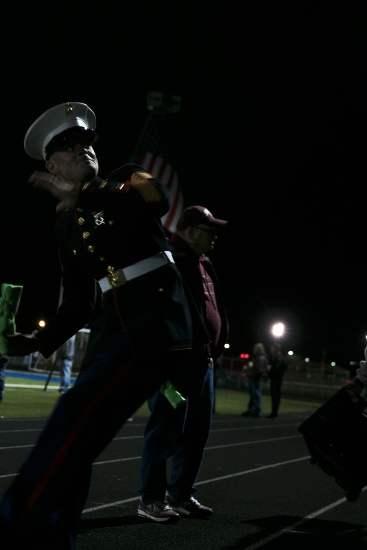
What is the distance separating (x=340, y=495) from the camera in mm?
6125

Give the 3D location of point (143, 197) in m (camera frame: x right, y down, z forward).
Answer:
(-0.15, -0.29, 2.44)

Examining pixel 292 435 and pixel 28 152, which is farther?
pixel 292 435

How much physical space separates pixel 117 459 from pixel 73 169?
16.5 feet

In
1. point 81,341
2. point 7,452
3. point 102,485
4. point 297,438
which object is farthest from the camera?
point 81,341

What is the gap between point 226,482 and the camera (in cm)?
632

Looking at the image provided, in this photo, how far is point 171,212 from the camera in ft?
56.9

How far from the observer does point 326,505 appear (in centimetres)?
555

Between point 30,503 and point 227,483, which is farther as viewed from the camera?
point 227,483

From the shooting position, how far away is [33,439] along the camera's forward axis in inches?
308

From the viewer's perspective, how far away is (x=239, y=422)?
46.8ft

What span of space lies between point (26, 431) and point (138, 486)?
3.51m

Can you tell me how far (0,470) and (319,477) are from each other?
3555mm

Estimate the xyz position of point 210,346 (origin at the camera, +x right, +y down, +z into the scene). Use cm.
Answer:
(19, 52, 478)

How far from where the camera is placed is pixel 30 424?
30.9ft

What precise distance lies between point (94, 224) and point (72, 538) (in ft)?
3.78

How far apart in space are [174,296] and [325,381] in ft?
142

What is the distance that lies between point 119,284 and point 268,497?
393cm

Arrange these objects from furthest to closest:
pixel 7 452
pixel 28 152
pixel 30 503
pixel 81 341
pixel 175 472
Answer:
pixel 81 341, pixel 7 452, pixel 175 472, pixel 28 152, pixel 30 503

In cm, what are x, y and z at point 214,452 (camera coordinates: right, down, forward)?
(40, 233, 867)

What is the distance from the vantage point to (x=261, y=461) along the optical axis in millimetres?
8305

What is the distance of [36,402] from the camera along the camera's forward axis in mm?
13617

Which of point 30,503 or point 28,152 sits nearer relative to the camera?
point 30,503
